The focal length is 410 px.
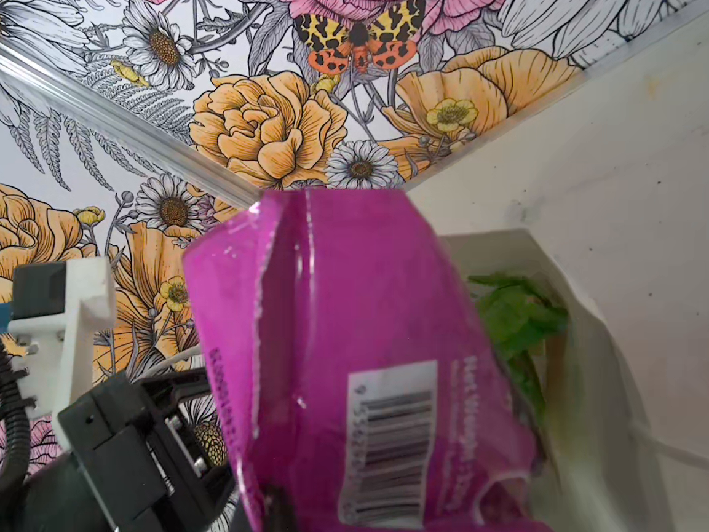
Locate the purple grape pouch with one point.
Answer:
(355, 344)

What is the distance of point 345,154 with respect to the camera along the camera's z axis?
71.7cm

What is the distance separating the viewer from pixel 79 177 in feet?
1.945

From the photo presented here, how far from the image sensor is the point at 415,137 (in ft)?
2.224

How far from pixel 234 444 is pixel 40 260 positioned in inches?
24.54

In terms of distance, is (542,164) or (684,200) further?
(542,164)

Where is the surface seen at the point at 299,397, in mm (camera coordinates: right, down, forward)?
(-12, 26, 85)

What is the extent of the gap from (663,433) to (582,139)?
0.287 meters

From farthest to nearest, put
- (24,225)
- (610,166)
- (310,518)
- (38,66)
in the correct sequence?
1. (38,66)
2. (24,225)
3. (610,166)
4. (310,518)

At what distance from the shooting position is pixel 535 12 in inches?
20.41

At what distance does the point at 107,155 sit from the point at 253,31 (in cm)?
32.3

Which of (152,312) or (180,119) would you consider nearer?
(152,312)

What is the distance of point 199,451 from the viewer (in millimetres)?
171

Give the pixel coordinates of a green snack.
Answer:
(514,320)

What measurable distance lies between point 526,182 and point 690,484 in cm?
31.2

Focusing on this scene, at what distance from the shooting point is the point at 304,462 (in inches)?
3.44

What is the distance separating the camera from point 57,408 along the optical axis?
5.99 inches

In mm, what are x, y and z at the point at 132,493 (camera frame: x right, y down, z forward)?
(-77, 75, 130)

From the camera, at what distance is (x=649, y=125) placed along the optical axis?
0.471 meters
